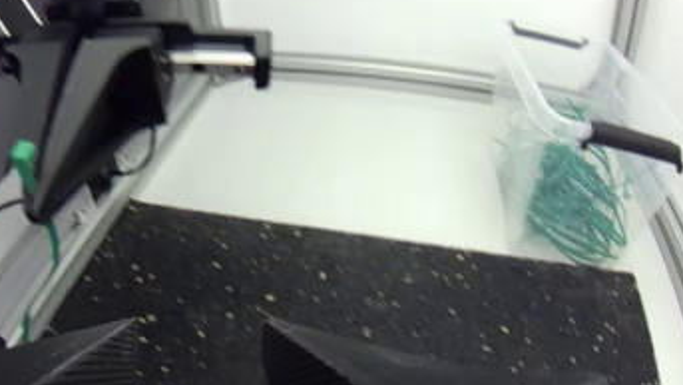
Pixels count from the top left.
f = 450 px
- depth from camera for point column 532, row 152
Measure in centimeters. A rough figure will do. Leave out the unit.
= 40
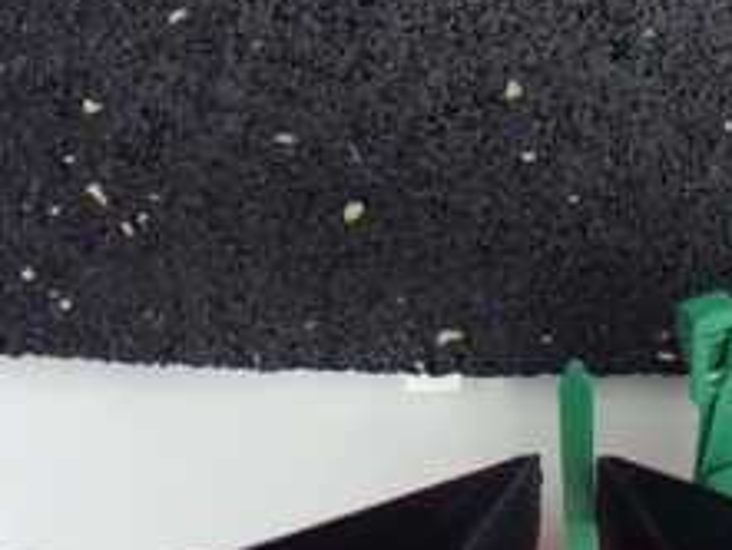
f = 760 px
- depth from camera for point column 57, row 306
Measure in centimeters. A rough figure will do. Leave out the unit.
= 18
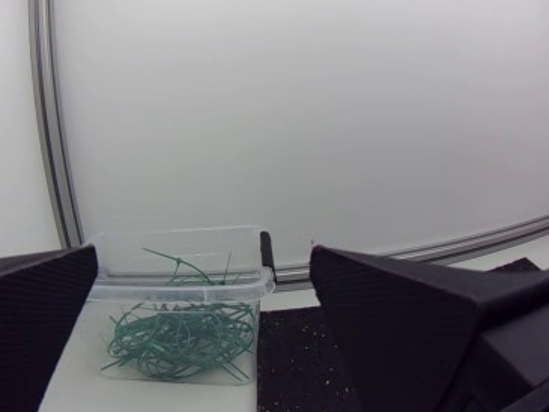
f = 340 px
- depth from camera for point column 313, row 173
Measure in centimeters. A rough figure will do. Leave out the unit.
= 64
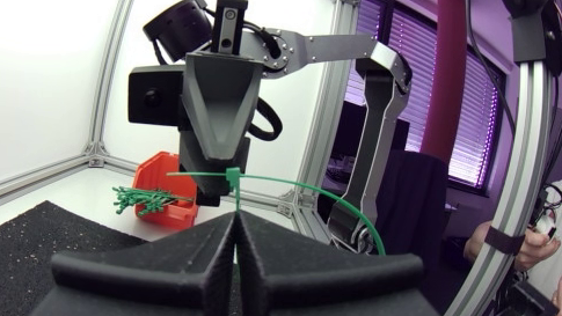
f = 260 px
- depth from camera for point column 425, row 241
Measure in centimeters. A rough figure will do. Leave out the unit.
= 107
